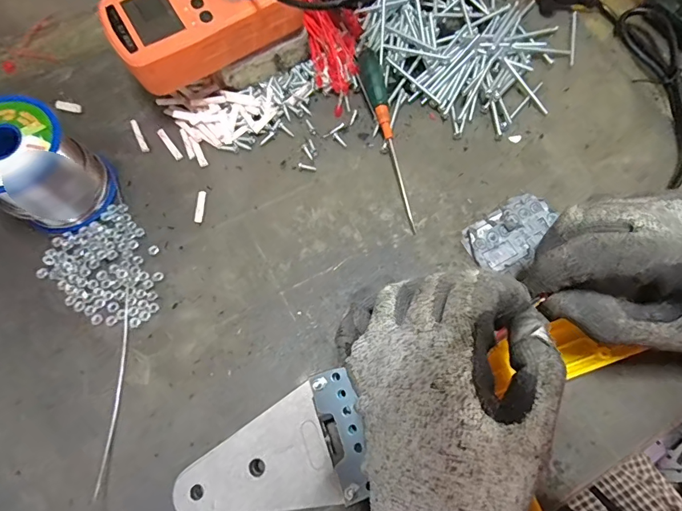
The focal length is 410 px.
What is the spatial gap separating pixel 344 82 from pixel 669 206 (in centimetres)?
24.0

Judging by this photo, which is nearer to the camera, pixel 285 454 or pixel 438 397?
pixel 438 397

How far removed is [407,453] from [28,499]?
9.26 inches

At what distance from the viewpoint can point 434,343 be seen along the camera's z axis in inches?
6.36

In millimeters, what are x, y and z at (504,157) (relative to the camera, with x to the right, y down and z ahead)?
(128, -77, 313)

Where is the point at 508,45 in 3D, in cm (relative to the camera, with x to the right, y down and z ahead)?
(13.8, -17.2, 32.7)

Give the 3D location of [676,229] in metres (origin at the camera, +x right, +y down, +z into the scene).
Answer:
(0.149, -0.012, 0.170)

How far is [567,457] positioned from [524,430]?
12.1cm

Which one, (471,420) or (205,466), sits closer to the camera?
(471,420)

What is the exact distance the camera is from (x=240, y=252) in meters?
0.301

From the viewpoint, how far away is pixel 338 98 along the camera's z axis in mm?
337

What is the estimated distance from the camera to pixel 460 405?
0.150 metres

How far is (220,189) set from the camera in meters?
0.317

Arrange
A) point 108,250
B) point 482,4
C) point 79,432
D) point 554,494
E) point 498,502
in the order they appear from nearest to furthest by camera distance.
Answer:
point 498,502 < point 554,494 < point 79,432 < point 108,250 < point 482,4

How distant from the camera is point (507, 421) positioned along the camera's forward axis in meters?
0.157

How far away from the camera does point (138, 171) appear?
0.327 m

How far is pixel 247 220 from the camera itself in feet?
1.011

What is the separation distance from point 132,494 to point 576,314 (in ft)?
0.885

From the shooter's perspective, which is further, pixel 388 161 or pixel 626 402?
pixel 388 161

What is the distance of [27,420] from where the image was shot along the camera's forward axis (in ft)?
0.895

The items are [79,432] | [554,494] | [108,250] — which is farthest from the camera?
[108,250]

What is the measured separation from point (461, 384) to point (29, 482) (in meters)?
0.264

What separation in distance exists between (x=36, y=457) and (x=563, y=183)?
39.3 cm
